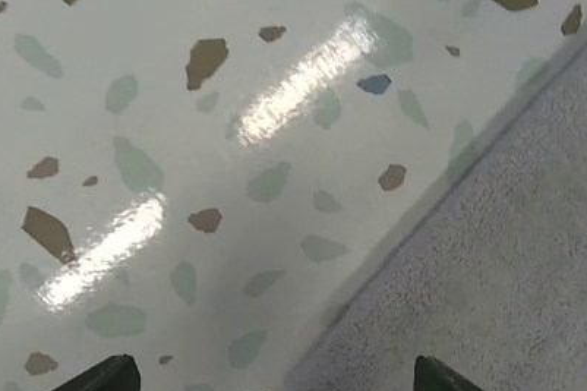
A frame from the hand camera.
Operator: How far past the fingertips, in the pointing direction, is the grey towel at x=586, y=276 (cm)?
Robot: 5.6 centimetres
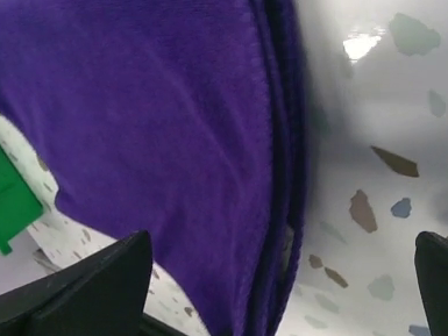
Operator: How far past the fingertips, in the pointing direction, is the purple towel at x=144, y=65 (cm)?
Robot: 8.3 centimetres
